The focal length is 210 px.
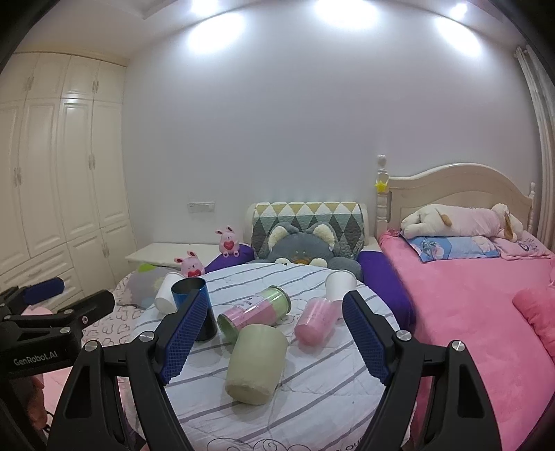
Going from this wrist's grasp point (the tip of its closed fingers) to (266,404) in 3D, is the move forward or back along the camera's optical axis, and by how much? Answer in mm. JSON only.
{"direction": "forward", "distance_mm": 95}

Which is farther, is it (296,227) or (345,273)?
(296,227)

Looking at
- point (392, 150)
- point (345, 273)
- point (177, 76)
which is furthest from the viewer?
point (177, 76)

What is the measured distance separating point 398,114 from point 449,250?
886 millimetres

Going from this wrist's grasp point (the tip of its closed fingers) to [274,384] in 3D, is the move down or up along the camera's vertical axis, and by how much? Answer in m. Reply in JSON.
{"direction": "down", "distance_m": 0.153}

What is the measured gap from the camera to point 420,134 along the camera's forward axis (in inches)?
40.72

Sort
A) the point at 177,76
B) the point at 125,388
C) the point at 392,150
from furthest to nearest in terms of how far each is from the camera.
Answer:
the point at 177,76
the point at 392,150
the point at 125,388

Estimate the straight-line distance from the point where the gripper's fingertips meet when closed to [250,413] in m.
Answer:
0.213

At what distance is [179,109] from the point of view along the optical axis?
1387 millimetres

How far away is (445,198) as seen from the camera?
1.085 metres

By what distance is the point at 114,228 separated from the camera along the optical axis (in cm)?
167.3

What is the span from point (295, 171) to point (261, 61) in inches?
34.46

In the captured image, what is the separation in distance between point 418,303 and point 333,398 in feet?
1.927

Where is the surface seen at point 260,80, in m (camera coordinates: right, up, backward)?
(-0.095, 1.082, -1.187)

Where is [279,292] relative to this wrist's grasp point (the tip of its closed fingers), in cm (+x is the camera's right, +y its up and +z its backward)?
(0.9, -7.1, -28.3)

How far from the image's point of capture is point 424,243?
92.8cm

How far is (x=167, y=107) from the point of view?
140.5 centimetres

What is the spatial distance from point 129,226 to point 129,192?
0.350 m

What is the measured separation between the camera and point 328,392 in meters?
0.233

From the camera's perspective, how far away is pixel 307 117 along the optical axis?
1.203 m

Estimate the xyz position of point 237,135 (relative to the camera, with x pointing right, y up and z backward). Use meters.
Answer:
(-0.254, 0.710, -1.352)

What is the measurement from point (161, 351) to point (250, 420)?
9.12 inches

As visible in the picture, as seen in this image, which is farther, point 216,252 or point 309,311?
point 216,252

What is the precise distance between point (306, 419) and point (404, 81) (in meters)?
1.695

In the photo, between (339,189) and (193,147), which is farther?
(193,147)

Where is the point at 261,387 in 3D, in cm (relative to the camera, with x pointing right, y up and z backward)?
(-1.5, -18.1, -21.3)

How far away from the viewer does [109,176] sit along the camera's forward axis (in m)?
1.557
